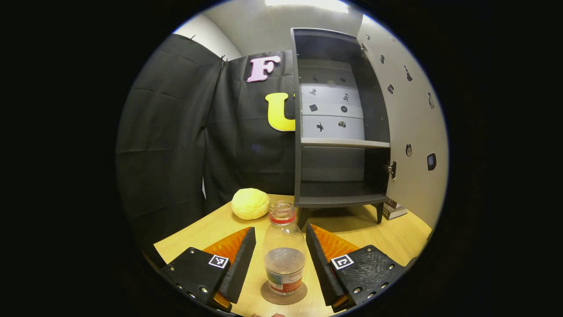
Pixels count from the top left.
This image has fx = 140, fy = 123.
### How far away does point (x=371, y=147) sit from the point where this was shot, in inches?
Approx. 17.1 inches

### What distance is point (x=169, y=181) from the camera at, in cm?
Approx. 71.8 centimeters

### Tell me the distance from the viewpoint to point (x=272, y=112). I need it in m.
Approx. 0.894 meters

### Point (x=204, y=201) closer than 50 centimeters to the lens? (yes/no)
No

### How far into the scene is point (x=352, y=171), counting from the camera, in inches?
Approx. 26.6 inches

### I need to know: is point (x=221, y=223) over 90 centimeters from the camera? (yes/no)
No

